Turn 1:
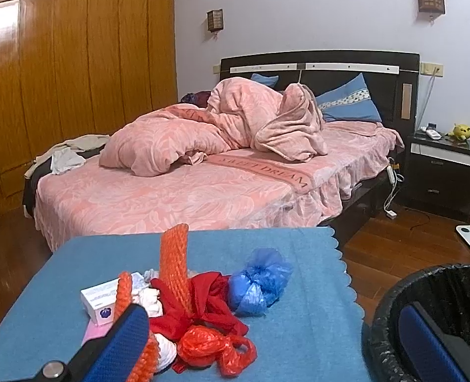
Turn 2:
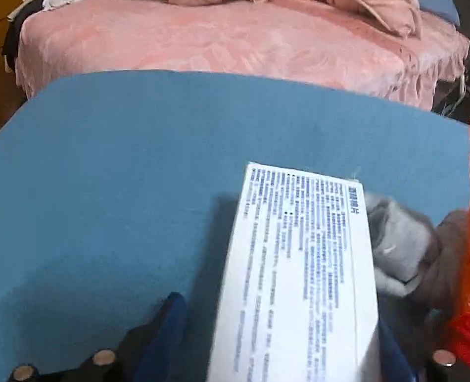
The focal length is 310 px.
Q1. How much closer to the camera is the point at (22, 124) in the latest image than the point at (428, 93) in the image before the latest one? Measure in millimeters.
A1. 1544 millimetres

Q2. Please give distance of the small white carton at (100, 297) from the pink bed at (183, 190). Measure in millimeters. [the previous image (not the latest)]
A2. 645 millimetres

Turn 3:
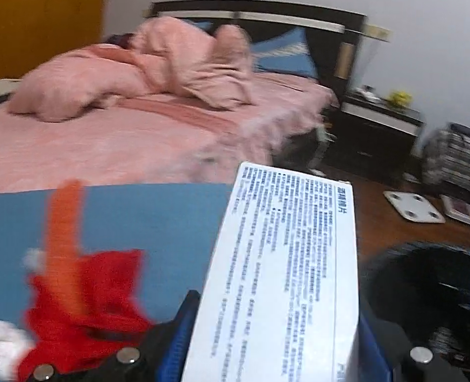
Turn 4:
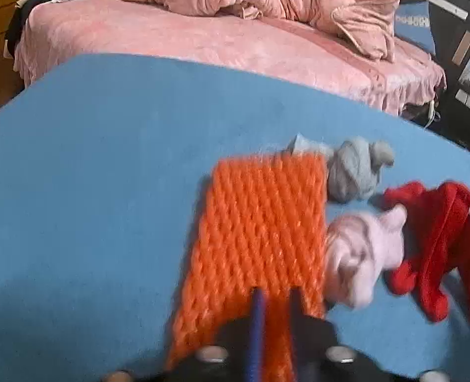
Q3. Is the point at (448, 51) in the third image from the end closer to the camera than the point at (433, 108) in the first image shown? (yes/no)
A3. yes

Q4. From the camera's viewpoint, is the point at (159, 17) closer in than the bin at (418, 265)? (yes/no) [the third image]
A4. no

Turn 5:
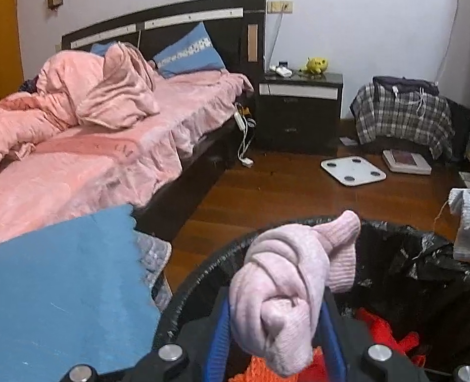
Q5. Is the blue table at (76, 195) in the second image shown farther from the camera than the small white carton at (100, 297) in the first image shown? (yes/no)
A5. no

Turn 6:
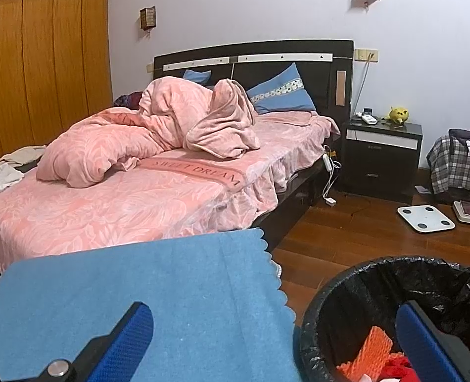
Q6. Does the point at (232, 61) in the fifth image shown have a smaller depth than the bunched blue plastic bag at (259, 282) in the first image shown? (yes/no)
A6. no

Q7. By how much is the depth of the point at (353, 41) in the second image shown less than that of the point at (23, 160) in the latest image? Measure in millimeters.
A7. 916 millimetres

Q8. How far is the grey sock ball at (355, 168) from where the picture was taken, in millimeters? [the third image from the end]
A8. 189 millimetres

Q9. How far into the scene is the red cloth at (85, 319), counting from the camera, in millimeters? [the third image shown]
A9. 208 millimetres

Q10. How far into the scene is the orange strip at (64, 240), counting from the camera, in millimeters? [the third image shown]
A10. 226 millimetres

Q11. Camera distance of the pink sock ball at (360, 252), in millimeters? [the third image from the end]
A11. 133 millimetres

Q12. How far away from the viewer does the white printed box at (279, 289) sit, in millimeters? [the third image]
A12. 102 millimetres

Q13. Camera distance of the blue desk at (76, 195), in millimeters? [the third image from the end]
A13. 171 millimetres

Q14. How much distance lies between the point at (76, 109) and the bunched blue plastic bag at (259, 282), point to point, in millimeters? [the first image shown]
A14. 3172 millimetres

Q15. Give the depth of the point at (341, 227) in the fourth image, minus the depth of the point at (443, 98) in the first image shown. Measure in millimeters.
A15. -1543 millimetres

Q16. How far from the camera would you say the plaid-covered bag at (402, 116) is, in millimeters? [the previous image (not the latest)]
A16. 1602 millimetres

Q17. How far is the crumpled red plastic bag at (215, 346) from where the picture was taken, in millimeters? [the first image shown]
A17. 298 millimetres

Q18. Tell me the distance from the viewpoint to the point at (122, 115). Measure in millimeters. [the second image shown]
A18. 223 millimetres

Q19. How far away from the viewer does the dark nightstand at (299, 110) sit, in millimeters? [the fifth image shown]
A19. 1706 millimetres

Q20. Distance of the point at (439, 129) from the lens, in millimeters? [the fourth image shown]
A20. 1507 millimetres

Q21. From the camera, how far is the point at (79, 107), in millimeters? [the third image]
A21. 901 millimetres

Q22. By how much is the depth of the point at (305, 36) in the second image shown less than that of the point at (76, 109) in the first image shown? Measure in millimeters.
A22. 2280 millimetres

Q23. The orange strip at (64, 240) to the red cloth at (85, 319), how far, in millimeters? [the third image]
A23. 68 millimetres

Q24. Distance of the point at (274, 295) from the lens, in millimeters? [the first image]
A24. 392 millimetres

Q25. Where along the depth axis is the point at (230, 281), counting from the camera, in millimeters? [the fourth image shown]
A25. 130 millimetres

